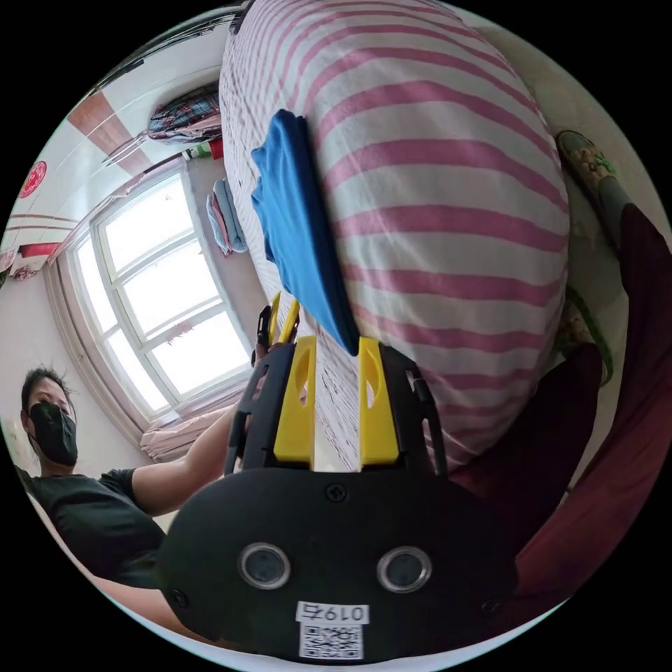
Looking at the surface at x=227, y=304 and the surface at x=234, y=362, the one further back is the surface at x=234, y=362.
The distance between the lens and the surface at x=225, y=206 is 1.7 m.
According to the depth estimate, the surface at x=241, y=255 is 2.7 m from the camera.
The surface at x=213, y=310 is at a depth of 2.9 m.
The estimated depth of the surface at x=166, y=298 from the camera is 2.5 m.
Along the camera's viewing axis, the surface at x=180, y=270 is 2.5 m out.
